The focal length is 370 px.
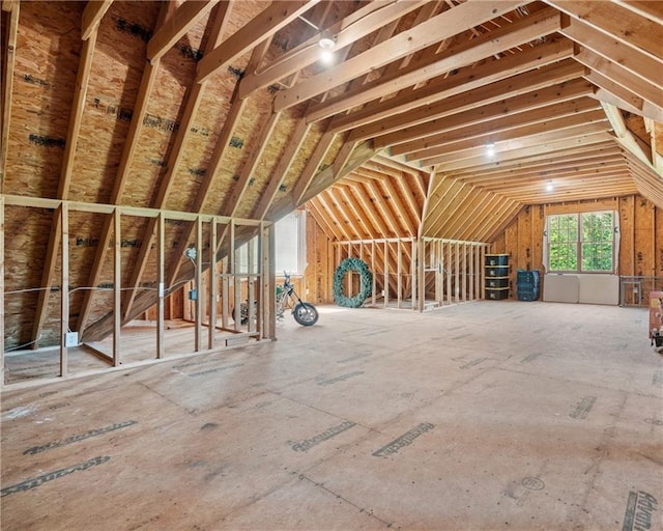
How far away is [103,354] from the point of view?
4410 millimetres

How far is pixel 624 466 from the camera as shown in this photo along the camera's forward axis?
2035 millimetres

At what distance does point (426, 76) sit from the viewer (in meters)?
3.26

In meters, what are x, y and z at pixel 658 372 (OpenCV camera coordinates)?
(3.34, 1.09, 3.76)

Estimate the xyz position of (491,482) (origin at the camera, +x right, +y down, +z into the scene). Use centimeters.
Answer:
(82, 111, 188)

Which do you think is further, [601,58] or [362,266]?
[362,266]

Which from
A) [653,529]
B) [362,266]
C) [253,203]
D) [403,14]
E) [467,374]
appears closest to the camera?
[653,529]

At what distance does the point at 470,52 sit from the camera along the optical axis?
2918 millimetres

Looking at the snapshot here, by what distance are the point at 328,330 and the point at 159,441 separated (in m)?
4.07

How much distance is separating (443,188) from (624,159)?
3100 millimetres

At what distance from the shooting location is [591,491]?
1.81 m

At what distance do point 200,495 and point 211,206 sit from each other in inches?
144

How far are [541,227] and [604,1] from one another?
1046 centimetres

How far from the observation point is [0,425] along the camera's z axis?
8.46ft

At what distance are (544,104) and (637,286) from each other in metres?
8.41

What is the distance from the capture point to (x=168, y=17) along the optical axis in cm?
278

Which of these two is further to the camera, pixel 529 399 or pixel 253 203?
pixel 253 203

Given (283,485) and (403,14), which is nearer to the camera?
(283,485)

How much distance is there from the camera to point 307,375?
3689 millimetres

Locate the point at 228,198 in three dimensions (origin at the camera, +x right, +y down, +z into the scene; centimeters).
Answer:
(-134, -87, 480)

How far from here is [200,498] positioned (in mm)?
1762

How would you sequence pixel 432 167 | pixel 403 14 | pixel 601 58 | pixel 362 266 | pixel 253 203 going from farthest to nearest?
pixel 362 266, pixel 432 167, pixel 253 203, pixel 601 58, pixel 403 14

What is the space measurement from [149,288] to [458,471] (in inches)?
155
